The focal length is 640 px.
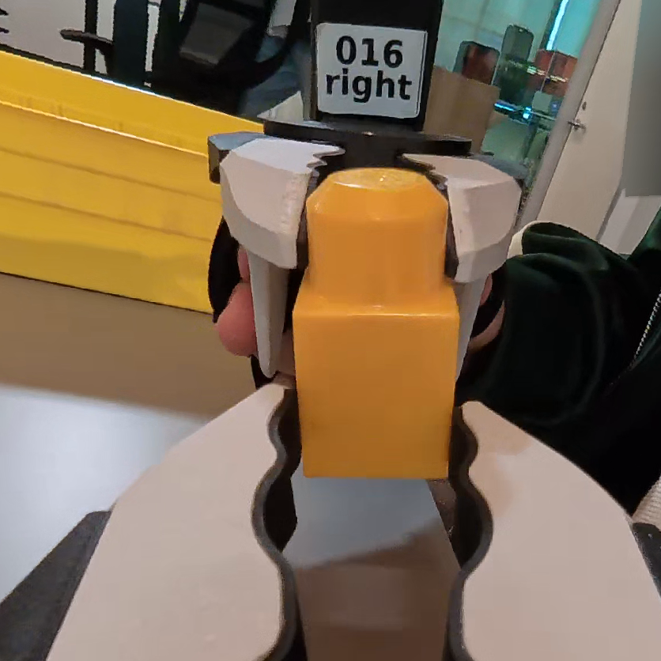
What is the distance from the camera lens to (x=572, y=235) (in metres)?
0.397

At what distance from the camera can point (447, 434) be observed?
0.125 meters

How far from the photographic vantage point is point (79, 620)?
74mm

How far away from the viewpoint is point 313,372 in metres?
0.124

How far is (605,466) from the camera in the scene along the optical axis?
349 mm

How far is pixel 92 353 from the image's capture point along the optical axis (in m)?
0.367

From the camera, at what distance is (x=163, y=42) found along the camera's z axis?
8.495 feet
